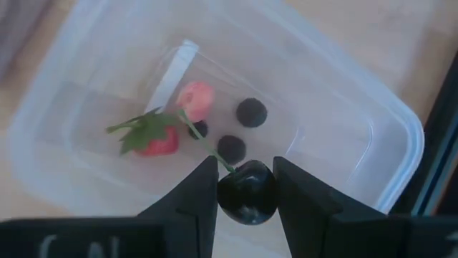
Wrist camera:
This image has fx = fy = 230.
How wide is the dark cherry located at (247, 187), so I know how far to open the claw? 2.4 cm
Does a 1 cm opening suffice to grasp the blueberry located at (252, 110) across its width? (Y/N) N
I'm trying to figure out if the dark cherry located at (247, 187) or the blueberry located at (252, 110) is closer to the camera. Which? the dark cherry
